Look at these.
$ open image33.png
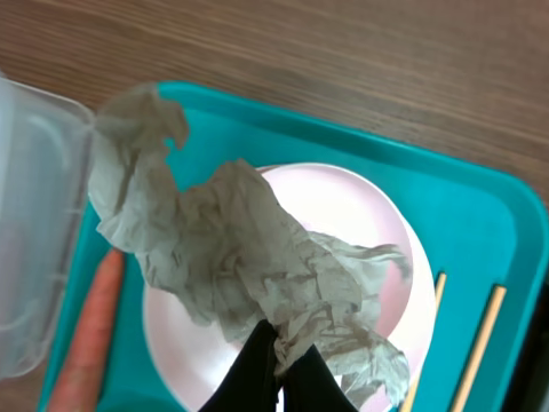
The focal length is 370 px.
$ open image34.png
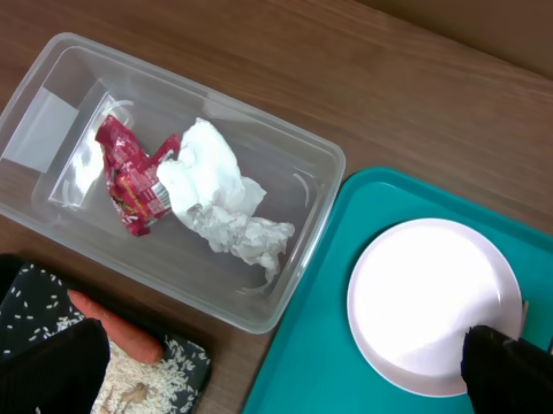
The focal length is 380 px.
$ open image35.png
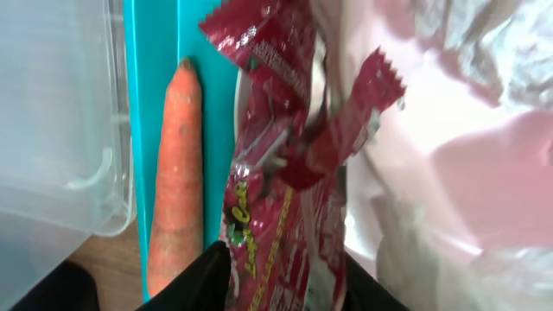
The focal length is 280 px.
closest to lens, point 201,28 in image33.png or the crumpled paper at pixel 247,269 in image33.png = The crumpled paper at pixel 247,269 in image33.png
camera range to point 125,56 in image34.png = 14.9 inches
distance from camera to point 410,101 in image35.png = 4.4 inches
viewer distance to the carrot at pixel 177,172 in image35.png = 5.1 inches
